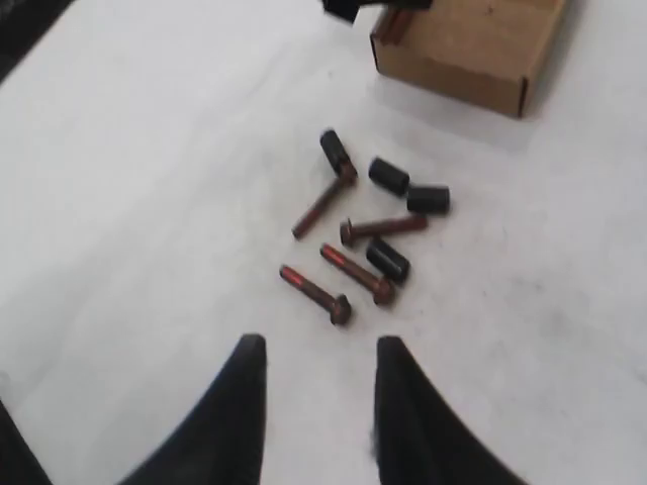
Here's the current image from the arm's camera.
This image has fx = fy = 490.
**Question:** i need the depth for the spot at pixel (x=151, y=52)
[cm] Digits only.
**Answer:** 61.6

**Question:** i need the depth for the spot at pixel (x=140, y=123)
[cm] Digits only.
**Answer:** 55.6

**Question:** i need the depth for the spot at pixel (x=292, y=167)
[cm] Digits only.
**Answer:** 46.7

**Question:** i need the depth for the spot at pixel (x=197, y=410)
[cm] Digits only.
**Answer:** 9.1

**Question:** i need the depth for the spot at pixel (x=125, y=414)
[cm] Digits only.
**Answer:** 39.2

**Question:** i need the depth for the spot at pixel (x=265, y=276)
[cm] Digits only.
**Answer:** 41.7

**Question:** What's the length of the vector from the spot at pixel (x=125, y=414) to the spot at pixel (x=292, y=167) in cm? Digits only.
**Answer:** 24.4

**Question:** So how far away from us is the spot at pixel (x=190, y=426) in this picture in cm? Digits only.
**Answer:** 8.7

